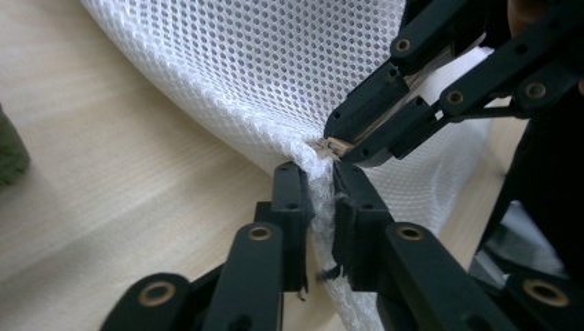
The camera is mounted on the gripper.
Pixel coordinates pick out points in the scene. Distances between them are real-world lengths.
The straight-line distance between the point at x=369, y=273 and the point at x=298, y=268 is 1.8 centimetres.
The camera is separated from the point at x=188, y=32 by 13.6 centimetres.
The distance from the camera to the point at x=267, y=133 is 9.7 centimetres.
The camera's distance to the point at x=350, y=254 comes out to 7.5 centimetres.
